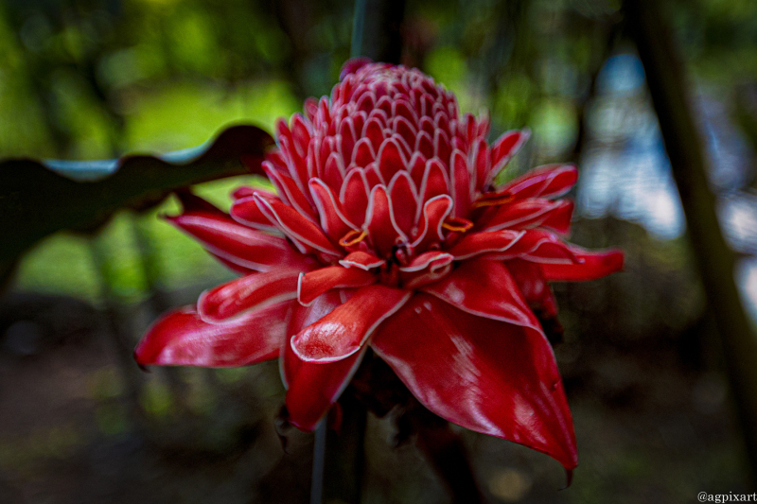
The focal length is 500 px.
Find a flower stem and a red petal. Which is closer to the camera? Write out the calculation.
Flower stem: at (345, 454), depth ≈ 16.9 cm
Red petal: at (480, 375), depth ≈ 14.5 cm
Compare the depths: 14.5 < 16.9
Answer: red petal
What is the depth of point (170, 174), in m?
0.207
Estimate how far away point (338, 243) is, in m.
0.182
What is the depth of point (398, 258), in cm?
17.1
